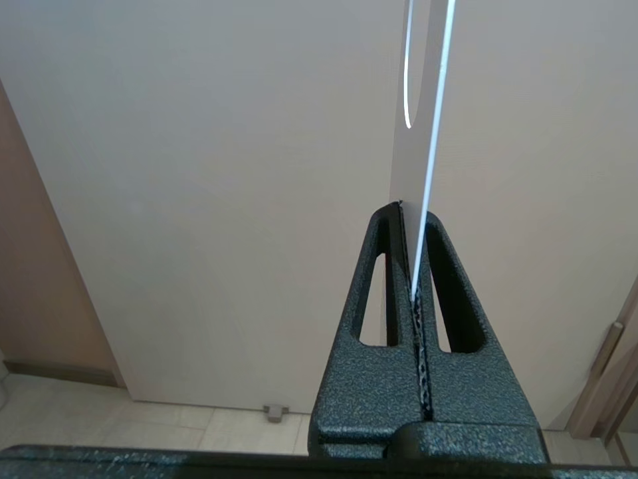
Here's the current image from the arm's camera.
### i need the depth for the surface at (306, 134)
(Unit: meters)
0.565 meters.

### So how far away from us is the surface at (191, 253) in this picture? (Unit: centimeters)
71.1 centimeters.

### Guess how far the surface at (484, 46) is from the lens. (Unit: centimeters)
46.7 centimeters.

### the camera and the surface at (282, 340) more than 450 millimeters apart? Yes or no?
Yes.

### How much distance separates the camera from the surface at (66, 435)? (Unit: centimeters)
91.3 centimeters.

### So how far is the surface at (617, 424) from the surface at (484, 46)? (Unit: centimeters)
71.8 centimeters.

